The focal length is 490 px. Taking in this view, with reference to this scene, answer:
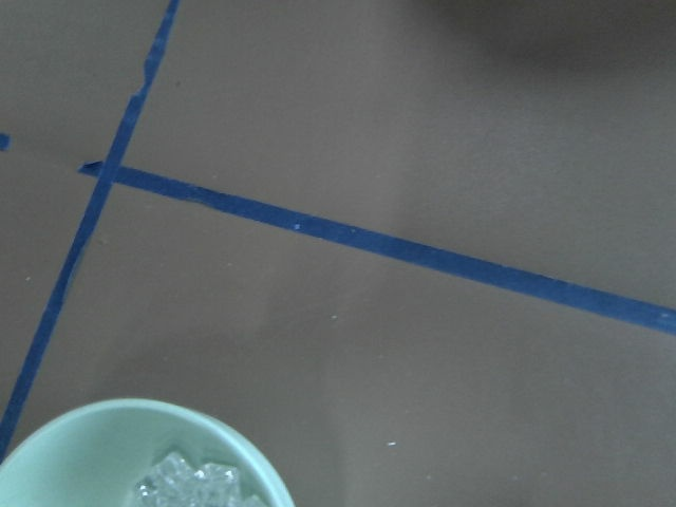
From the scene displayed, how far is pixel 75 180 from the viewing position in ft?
0.89

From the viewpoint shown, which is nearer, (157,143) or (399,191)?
(399,191)

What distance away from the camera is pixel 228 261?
24.3 cm

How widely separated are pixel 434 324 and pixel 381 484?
0.07 meters

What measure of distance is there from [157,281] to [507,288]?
0.17m

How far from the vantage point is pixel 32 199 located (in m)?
0.27

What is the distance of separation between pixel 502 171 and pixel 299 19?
13.6 cm

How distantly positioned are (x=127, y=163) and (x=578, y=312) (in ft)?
0.78

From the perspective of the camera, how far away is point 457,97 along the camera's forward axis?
0.781 ft

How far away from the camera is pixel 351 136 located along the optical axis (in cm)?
24.4

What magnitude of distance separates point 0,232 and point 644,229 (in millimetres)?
328

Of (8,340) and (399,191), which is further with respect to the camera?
(8,340)

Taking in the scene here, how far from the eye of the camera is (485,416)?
0.21 meters

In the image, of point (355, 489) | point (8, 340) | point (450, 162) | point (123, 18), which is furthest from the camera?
point (123, 18)

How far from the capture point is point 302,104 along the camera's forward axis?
253 millimetres

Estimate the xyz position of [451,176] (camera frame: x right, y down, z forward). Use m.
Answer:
(0.053, -0.035, 0.231)

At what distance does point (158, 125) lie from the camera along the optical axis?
0.27 m

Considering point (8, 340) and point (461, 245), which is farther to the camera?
point (8, 340)

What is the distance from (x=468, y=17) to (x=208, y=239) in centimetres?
17.2

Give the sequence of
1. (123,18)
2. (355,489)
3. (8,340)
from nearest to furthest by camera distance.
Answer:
(355,489) → (8,340) → (123,18)

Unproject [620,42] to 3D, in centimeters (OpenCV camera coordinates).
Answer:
(13.2, -9.8, 22.9)

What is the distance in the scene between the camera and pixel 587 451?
198mm

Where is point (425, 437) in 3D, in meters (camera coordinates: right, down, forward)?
(0.037, 0.080, 0.210)
